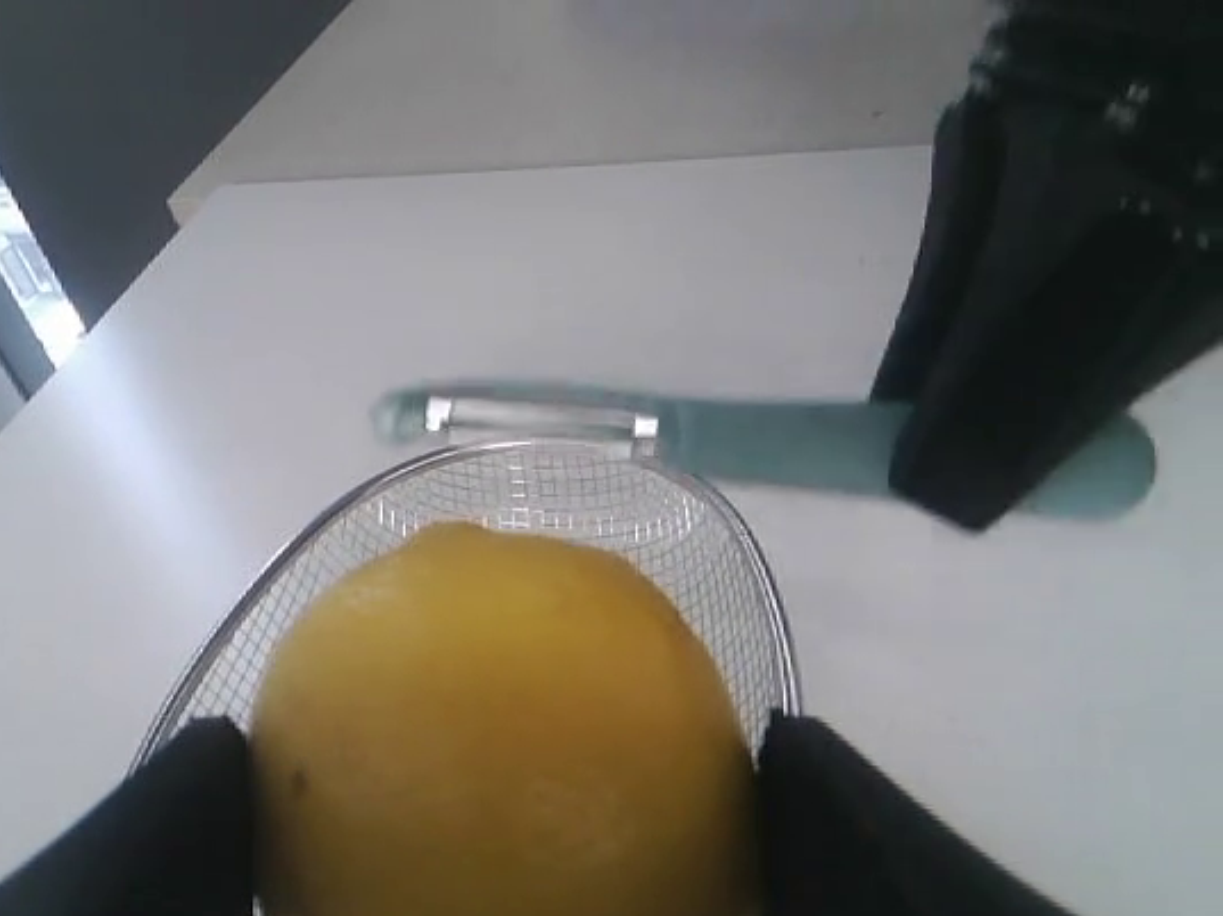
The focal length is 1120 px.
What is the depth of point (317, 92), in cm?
100.1
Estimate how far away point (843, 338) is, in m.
0.567
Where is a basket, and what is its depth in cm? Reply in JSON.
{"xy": [581, 491], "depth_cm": 46.3}
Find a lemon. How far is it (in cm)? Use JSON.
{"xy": [506, 860], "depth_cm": 9.7}
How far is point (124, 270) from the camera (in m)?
1.029
